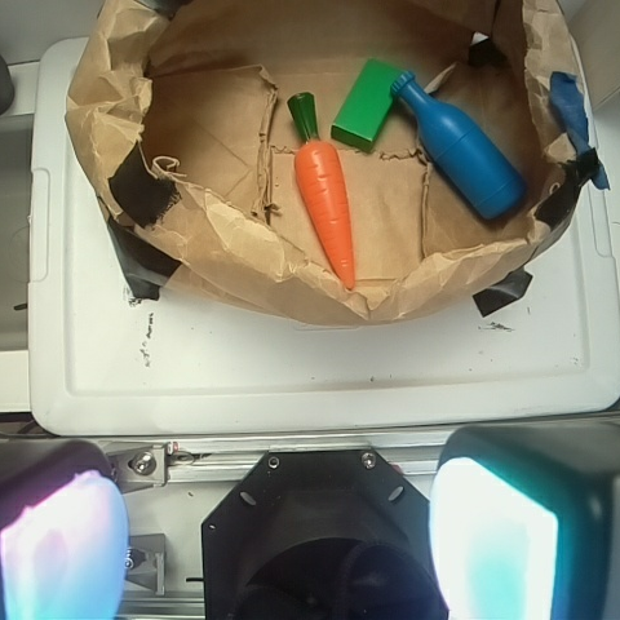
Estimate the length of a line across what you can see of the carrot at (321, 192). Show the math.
Actual span ≈ 2.9 cm
Edges: (301, 198), (345, 187)
Span in pixels = √((345 - 301)² + (198 - 187)²) = 45 px
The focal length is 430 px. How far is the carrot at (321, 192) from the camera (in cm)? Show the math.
Depth = focal length × actual span / span in pixels = 430 × 2.9 / 45 = 27.7 cm
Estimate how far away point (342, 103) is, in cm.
28.6
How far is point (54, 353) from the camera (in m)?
0.298
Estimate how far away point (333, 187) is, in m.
0.271
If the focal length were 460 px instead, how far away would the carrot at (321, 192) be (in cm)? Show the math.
Depth = focal length × actual span / span in pixels = 460 × 2.9 / 45 = 29.6 cm
